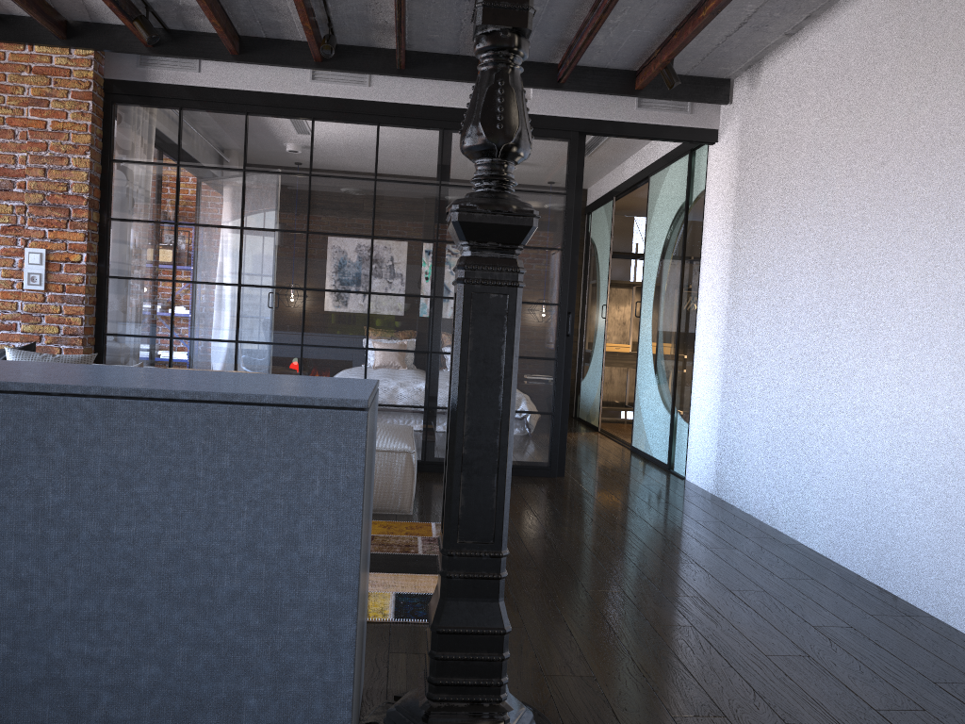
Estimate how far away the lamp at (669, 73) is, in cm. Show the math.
Edge pixels: (666, 65), (673, 88)
Physical span ≈ 14.3 cm
Span in pixels = sqrt((673 - 666)^2 + (88 - 65)^2) = 24 px
Focal length ≈ 840 px
Depth = focal length * physical span / span in pixels = 840 * 14.3 / 24 = 500.5 cm
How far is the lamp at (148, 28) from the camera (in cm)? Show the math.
Edge pixels: (138, 15), (154, 45)
Physical span ≈ 19.4 cm
Span in pixels = sqrt((154 - 138)^2 + (45 - 15)^2) = 34 px
Depth = focal length * physical span / span in pixels = 840 * 19.4 / 34 = 479.3 cm
